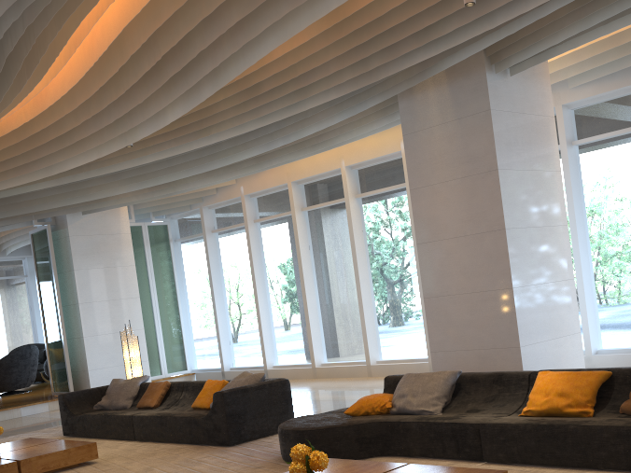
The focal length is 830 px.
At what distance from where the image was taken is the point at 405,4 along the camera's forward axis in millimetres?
7474

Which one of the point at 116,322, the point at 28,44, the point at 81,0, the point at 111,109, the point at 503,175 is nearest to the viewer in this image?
the point at 81,0

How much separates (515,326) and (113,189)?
788 centimetres

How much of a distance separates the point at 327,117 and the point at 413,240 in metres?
3.13

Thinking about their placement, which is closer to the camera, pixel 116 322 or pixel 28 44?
pixel 28 44

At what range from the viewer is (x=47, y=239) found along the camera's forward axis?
15.9m

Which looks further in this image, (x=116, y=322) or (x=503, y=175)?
(x=116, y=322)

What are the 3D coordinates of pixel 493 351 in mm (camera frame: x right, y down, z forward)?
(1908, 1227, 8709)

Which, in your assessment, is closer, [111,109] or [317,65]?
[317,65]

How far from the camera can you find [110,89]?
9.18m

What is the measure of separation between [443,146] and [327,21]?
1.97 metres

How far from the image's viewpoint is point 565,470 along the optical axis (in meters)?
5.42

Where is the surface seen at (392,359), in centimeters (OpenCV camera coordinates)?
(126, 202, 1345)

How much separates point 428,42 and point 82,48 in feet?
11.3

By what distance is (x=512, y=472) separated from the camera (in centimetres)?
558

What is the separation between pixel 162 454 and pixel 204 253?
29.4ft

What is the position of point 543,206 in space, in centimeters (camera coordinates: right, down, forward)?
(253, -34, 909)

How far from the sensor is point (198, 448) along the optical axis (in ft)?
28.3

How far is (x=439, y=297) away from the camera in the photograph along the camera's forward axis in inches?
364

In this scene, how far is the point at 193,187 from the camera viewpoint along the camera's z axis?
1445 centimetres

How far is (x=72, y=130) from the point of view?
416 inches

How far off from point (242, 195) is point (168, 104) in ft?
23.1

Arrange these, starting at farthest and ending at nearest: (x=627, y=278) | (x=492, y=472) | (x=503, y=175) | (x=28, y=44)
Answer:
(x=627, y=278) > (x=503, y=175) > (x=28, y=44) > (x=492, y=472)
